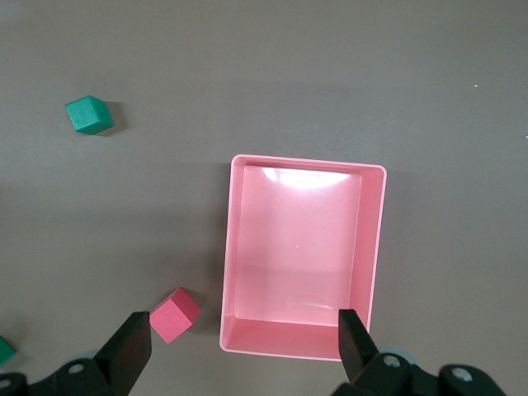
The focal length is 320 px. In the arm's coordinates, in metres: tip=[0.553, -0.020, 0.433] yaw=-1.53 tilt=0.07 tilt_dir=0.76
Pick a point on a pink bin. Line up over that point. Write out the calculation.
Pink bin: at (228, 247)
Spot straight below the gripper: (268, 216)
Gap right in the image ≈ -0.062 m
Gap up in the image ≈ -0.039 m
Image right, in the arm's axes = (cos(yaw), sin(yaw)) = (cos(-1.53), sin(-1.53)) = (0.041, -0.999)
Image up, in the arm's axes = (-sin(yaw), cos(yaw)) = (0.999, 0.041)
Move = gap right × image right + gap up × image up = -0.062 × (0.041, -0.999) + (-0.039) × (0.999, 0.041) = (-0.042, 0.060) m
New position = tip + move = (0.553, -0.020) + (-0.042, 0.060) = (0.511, 0.040) m
Distance to move = √((-0.042)² + 0.060²) = 0.073 m
Lined up before moving (within 0.02 m)? 0.073 ≥ 0.02, so no
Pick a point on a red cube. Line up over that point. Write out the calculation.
Red cube: at (173, 315)
Spot straight below the gripper: (268, 216)
Gap right in the image ≈ -0.167 m
Gap up in the image ≈ -0.167 m
Image right, in the arm's axes = (cos(yaw), sin(yaw)) = (cos(-1.53), sin(-1.53)) = (0.041, -0.999)
Image up, in the arm's axes = (-sin(yaw), cos(yaw)) = (0.999, 0.041)
Move = gap right × image right + gap up × image up = -0.167 × (0.041, -0.999) + (-0.167) × (0.999, 0.041) = (-0.174, 0.160) m
New position = tip + move = (0.553, -0.020) + (-0.174, 0.160) = (0.379, 0.140) m
Distance to move = √((-0.174)² + 0.160²) = 0.236 m
Lined up before moving (within 0.02 m)? 0.236 ≥ 0.02, so no
